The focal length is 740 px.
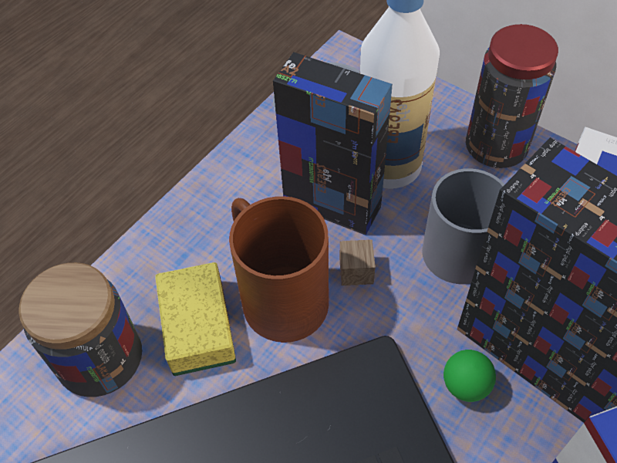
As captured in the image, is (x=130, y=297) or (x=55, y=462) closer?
(x=55, y=462)

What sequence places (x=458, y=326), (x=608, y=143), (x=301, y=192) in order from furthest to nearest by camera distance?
(x=301, y=192) → (x=458, y=326) → (x=608, y=143)

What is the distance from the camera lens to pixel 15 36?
7.375ft

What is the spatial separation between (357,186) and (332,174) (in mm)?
25

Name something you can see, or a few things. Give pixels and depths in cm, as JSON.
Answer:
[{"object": "ball", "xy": [470, 375], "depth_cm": 59.8}, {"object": "sponge", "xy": [194, 319], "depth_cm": 63.9}, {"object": "jar", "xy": [510, 94], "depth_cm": 67.6}, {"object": "box", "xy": [332, 139], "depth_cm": 63.2}]

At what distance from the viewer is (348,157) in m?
0.641

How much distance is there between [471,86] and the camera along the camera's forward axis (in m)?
1.049

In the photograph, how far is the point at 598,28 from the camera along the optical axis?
86.0cm

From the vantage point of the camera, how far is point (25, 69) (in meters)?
2.166

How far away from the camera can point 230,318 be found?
67.8 cm

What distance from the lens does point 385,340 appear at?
2.129 ft

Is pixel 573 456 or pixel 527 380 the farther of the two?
pixel 527 380

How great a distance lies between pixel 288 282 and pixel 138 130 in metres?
1.546

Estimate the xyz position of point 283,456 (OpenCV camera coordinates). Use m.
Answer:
(-0.020, 0.180, 0.594)

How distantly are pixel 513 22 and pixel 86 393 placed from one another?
667 millimetres

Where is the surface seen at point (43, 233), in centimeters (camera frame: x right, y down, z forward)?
(-65.5, 0.5, 183.8)

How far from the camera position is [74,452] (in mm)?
600

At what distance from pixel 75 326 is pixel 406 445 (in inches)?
10.81
